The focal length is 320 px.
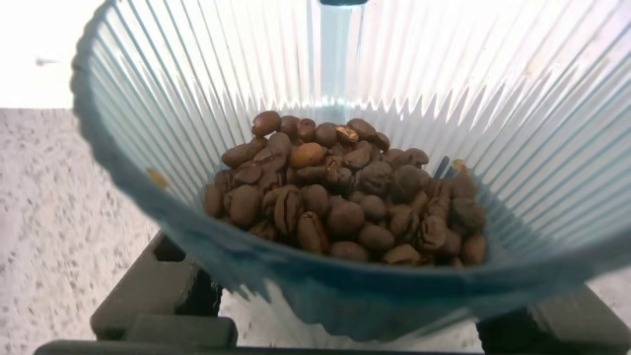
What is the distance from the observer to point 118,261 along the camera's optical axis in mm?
187

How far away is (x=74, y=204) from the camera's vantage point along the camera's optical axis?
0.678ft

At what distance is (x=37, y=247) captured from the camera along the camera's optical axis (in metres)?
0.189

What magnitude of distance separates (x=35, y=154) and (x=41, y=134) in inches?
0.76

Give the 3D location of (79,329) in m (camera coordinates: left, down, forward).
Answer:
(0.123, 0.078, 0.166)

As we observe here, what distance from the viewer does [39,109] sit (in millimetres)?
249

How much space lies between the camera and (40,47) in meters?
0.216

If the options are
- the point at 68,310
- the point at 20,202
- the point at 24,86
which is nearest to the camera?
the point at 68,310

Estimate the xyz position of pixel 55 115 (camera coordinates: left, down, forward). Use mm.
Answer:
(201, -51, 247)

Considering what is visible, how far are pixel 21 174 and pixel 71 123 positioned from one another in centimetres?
4.9

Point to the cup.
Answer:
(335, 169)

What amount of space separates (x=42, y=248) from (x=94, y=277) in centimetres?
3.9

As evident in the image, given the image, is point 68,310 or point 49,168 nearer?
point 68,310

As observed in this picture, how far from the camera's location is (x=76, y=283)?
17.9cm

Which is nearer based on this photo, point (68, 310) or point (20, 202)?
point (68, 310)

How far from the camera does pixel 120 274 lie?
18.4 cm

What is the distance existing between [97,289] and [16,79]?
0.176m

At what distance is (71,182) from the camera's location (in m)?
0.215
